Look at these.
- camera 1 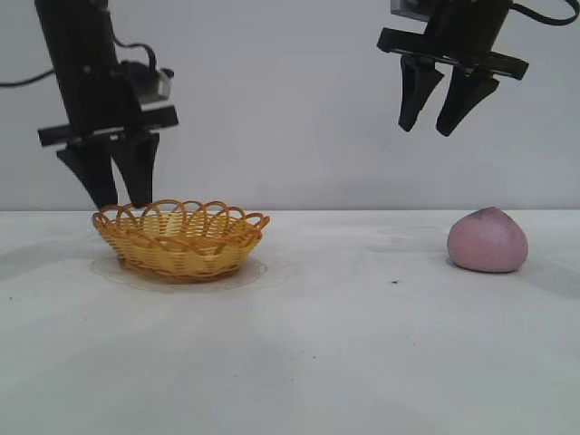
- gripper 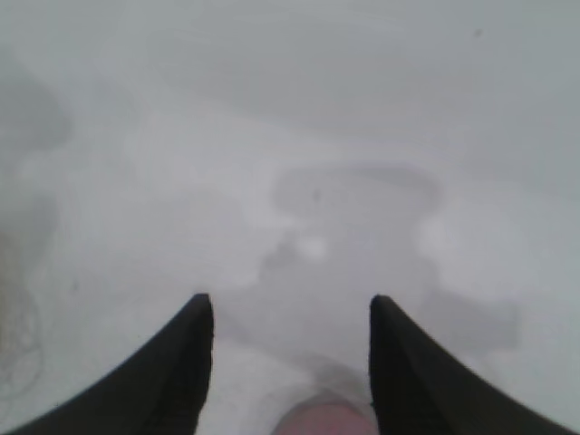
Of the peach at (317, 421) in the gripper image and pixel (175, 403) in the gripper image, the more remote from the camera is the peach at (317, 421) in the gripper image.
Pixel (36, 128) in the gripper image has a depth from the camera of 307 mm.
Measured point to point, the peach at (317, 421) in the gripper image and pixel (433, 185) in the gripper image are 148 mm apart.
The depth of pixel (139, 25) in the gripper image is 303 mm.
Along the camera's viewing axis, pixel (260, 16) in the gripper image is 292 mm out.
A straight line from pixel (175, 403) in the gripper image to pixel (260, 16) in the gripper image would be 257 mm long.
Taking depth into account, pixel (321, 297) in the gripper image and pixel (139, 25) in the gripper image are 209 mm apart.
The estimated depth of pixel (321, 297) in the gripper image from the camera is 269 mm.
